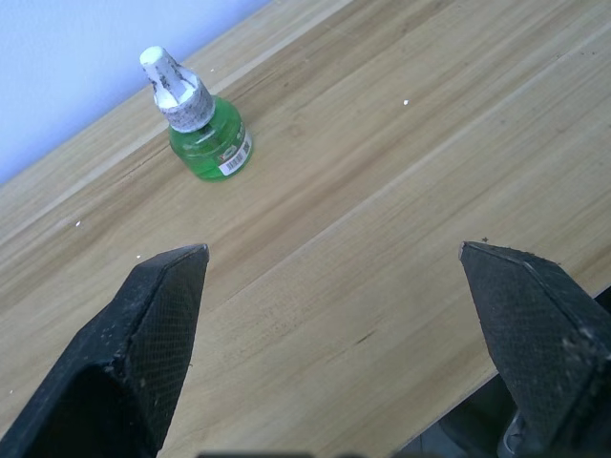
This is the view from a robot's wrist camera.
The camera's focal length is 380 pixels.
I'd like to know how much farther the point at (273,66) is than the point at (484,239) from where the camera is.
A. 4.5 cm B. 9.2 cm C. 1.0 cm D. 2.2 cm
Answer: B
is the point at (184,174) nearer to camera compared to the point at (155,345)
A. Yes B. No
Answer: B
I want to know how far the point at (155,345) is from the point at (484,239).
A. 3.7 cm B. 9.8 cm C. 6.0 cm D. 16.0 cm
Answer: D
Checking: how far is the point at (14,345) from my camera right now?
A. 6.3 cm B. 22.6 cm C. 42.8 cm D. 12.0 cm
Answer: B
